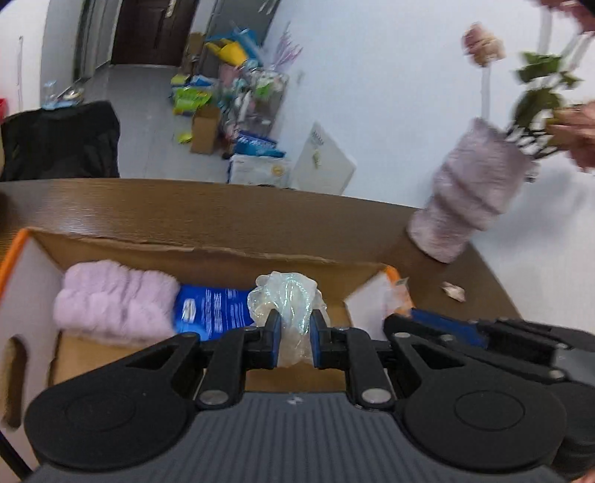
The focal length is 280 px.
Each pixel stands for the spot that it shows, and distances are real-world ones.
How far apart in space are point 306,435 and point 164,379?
1.54 inches

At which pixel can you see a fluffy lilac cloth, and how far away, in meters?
(112, 301), 0.162 meters

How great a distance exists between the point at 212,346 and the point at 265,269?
0.444ft

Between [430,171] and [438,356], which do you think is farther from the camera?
[430,171]

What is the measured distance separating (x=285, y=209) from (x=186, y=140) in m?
1.734

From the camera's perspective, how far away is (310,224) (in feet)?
1.218

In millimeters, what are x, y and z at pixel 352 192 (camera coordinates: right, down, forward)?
(206, -206, 995)

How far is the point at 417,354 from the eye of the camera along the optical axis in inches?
3.03

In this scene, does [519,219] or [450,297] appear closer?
[450,297]

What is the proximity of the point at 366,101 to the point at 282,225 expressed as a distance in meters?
0.822

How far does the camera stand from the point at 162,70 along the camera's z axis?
2.970 meters

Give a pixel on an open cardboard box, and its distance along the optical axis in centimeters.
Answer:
[208, 256], 20.1 centimeters

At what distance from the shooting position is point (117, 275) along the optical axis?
0.565ft

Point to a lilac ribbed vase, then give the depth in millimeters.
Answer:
(469,197), 344 millimeters

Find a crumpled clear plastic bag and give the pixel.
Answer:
[286,297]

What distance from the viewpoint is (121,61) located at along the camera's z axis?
2.765 m

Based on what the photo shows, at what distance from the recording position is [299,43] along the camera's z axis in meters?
1.396

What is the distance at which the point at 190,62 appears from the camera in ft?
8.964

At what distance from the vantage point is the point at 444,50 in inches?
22.66

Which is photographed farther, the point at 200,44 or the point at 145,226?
the point at 200,44

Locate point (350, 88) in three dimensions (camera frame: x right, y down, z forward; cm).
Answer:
(22.3, -65.9, 99.4)

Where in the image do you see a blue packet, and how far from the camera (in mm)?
(212, 312), 204 mm
